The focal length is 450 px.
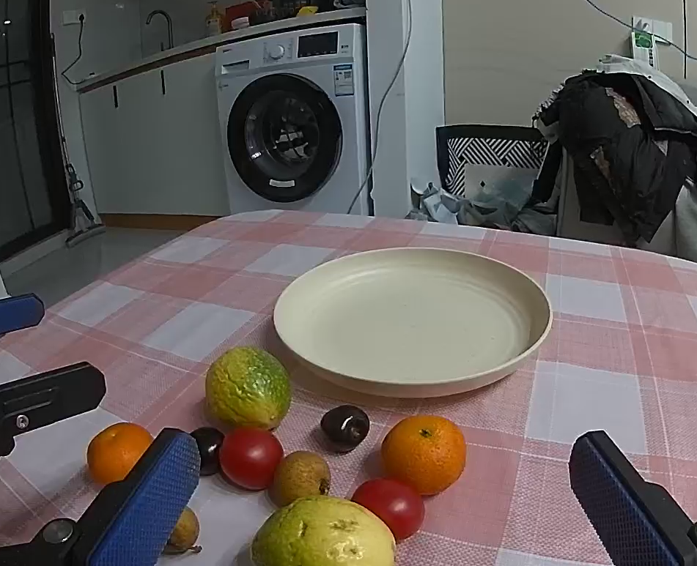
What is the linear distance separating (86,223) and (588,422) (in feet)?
8.852

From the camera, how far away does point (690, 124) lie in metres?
0.907

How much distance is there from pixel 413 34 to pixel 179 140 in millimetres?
1141

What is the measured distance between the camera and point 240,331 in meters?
0.346

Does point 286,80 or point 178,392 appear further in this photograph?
point 286,80

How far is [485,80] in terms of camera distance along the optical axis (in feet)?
5.569

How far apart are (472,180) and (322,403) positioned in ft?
5.751

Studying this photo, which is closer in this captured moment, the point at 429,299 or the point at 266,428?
the point at 266,428

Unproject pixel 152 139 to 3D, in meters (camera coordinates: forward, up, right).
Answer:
(1.967, 0.707, -0.961)

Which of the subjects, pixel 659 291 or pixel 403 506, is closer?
pixel 403 506

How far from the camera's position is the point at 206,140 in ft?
6.029

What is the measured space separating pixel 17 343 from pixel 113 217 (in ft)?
7.430

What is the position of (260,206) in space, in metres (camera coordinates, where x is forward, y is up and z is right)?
(1.697, 0.295, -0.340)

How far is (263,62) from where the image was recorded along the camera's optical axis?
4.831ft

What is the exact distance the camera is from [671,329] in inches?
11.33

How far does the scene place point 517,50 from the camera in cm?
158.2

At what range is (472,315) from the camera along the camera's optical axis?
326 mm

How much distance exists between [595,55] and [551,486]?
1850 mm

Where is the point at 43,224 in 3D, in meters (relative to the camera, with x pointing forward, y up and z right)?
(2.042, 0.348, -1.677)

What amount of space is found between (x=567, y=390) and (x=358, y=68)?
1378 millimetres

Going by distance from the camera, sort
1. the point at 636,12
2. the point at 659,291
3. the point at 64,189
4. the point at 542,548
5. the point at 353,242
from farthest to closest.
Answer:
the point at 64,189 > the point at 636,12 > the point at 353,242 > the point at 659,291 > the point at 542,548

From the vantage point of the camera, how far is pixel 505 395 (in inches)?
9.73

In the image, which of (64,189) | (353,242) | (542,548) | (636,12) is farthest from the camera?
(64,189)
